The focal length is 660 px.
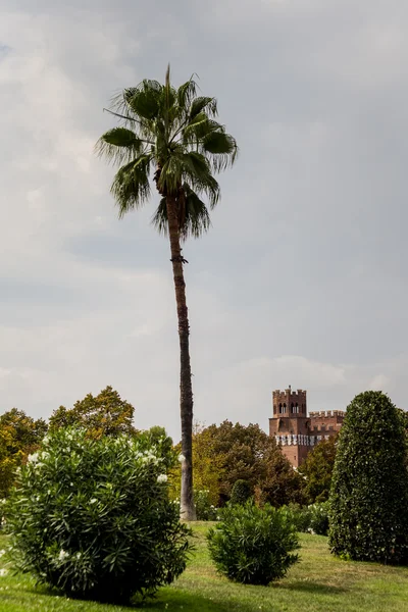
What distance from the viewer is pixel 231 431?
54.2 metres

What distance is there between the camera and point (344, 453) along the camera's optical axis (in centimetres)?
1454

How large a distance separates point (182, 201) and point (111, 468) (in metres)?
14.2

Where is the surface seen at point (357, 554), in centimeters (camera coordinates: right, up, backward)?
(331, -536, -1426)

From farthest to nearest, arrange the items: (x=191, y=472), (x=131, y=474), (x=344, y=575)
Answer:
(x=191, y=472) > (x=344, y=575) > (x=131, y=474)

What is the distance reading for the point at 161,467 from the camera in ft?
29.7

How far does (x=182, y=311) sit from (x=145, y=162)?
17.1 ft

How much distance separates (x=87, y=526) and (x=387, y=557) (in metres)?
8.36

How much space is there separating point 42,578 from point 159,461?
2.14 metres

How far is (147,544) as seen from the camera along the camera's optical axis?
8.52 meters

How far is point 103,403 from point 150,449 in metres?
30.8

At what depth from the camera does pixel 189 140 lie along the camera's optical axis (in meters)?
21.4

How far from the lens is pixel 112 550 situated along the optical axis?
817 cm

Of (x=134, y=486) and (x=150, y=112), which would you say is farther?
(x=150, y=112)

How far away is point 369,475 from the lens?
1416 centimetres

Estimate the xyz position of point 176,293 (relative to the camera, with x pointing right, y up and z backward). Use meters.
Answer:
(-0.83, 0.39, -20.27)

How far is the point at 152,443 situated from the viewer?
934 cm

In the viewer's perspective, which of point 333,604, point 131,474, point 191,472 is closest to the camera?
point 131,474

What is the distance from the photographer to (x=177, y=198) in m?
21.6

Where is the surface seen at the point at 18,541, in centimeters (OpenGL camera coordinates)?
(-245, -312, -875)

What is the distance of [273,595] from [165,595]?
1.84m

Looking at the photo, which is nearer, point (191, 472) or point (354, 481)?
point (354, 481)

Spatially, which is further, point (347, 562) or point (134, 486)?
point (347, 562)
